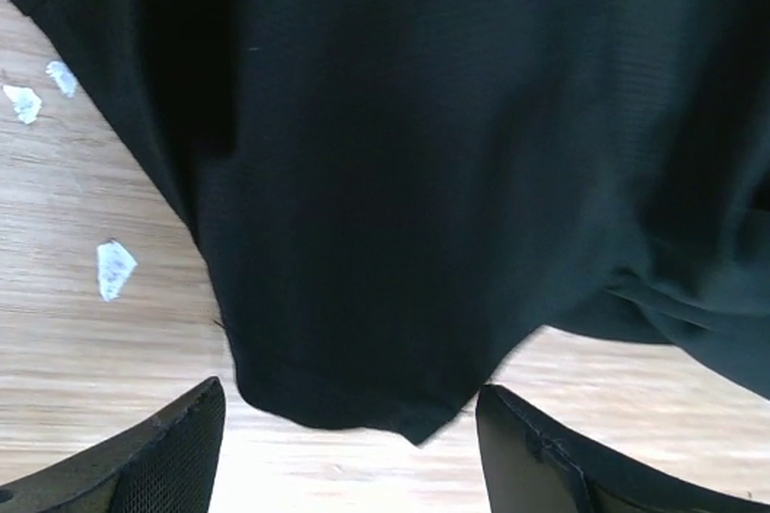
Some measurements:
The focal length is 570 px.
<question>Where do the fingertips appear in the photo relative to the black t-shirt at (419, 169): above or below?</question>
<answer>below</answer>
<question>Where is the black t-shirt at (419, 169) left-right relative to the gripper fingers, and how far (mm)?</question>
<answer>right 14 millimeters</answer>
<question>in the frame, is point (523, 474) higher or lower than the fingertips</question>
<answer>lower</answer>
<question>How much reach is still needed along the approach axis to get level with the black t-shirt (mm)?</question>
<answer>20 millimeters</answer>
